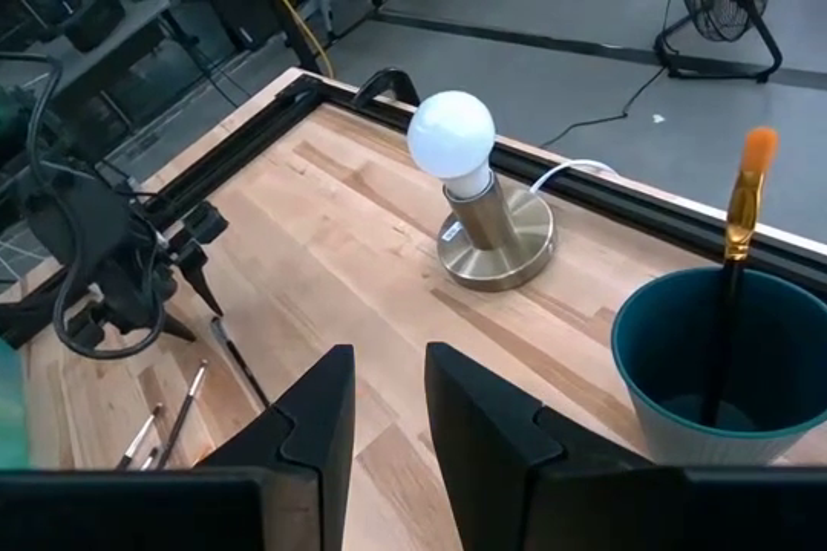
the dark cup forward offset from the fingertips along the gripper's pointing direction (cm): 13
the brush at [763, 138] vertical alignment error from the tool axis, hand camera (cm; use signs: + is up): 4
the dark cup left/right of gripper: right
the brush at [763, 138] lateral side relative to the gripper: right
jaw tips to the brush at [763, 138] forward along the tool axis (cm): 11
